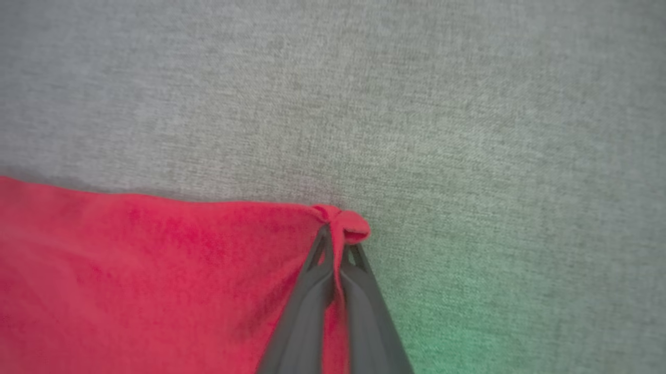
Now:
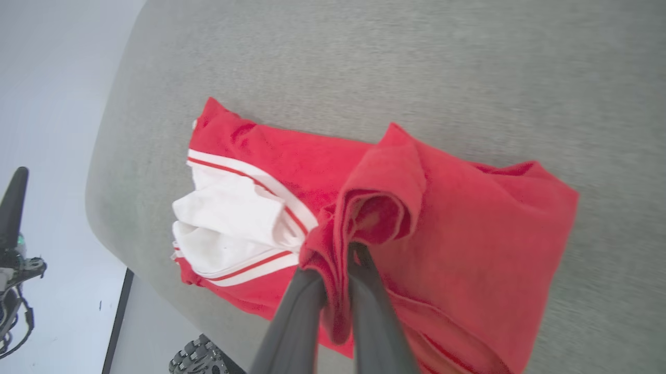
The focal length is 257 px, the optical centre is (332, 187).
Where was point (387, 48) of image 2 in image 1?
[50, 121]
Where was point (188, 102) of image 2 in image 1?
out of view
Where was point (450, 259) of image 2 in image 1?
out of view
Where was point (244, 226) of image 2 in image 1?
out of view
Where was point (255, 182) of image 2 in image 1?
out of view
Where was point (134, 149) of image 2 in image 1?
out of view
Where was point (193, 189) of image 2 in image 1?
out of view
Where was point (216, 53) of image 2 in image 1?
out of view
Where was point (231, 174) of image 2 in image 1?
out of view
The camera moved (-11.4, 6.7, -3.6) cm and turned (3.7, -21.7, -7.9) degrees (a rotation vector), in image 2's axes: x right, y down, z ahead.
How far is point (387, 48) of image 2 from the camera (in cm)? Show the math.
Same point in image 1: (50, 121)
Lens distortion: too large to triangulate
Depth by eye ≈ 18.8 cm
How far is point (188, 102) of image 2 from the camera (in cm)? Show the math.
Same point in image 1: out of view, so can't triangulate
Depth by eye ≈ 31.6 cm
